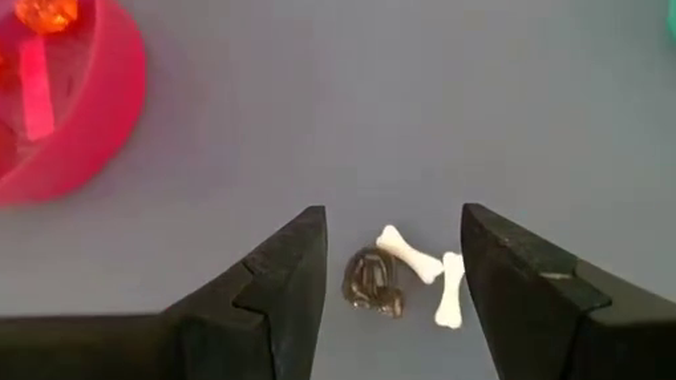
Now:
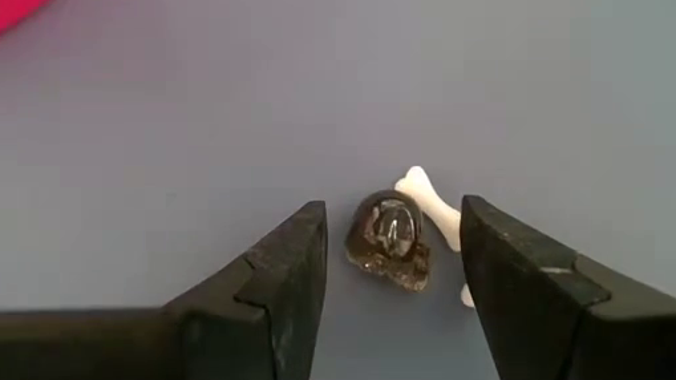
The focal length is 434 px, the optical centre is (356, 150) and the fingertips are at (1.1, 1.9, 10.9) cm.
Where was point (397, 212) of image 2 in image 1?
[376, 263]
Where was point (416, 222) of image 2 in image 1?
[390, 270]
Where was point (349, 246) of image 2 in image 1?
[342, 290]
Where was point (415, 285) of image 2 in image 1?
[395, 313]
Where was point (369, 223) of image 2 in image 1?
[356, 272]
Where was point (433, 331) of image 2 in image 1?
[415, 346]
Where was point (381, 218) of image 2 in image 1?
[365, 267]
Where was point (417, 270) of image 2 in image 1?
[395, 303]
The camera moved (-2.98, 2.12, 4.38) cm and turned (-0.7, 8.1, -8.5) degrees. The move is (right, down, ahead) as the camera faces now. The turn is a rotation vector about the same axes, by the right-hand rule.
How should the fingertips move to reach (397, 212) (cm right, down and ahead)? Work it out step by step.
In image 1: (376, 263)
Lens distortion: small
Without the rotation = (376, 263) rotated by (0.7, -8.1, 8.5) degrees = (298, 255)
Disparity in x = 298 - 397 = -99 px
Pixels from centre = 298 - 356 = -58 px
Depth = (focal length * move right - pixels from centre * move ahead) / disparity = (434 * (-2.98) - (-58) * 4.38) / (-99) = (-1293.32 - (-254.04)) / (-99) = -1039.28 / (-99) = 10.5 cm
Right of the camera = (x - centre x) * depth / focal length = (397 - 356) * 10.5 / 434 = 1.0 cm
Down from the camera = (y - centre y) * depth / focal length = (212 - 150) * 10.5 / 434 = 1.5 cm
From the fingertips = (right, down, depth) - fingertips = (1.0, 1.5, 10.5) - (1.1, 1.9, 10.9) = (-0.1, -0.4, -0.4) cm
Is that point where the fingertips would close? yes
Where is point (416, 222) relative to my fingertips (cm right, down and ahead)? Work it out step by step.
In image 1: (390, 270)
Lens distortion: small
Without the rotation = (390, 270) rotated by (0.7, -8.1, 8.5) degrees = (311, 264)
Disparity in x = 311 - 416 = -105 px
Pixels from centre = 311 - 356 = -45 px
Depth = (focal length * move right - pixels from centre * move ahead) / disparity = (434 * (-2.98) - (-45) * 4.38) / (-105) = (-1293.32 - (-197.1)) / (-105) = -1096.22 / (-105) = 10.4 cm
Right of the camera = (x - centre x) * depth / focal length = (416 - 356) * 10.4 / 434 = 1.4 cm
Down from the camera = (y - centre y) * depth / focal length = (222 - 150) * 10.4 / 434 = 1.7 cm
From the fingertips = (right, down, depth) - fingertips = (1.4, 1.7, 10.4) - (1.1, 1.9, 10.9) = (0.3, -0.2, -0.5) cm
Is that point where the fingertips would close? yes
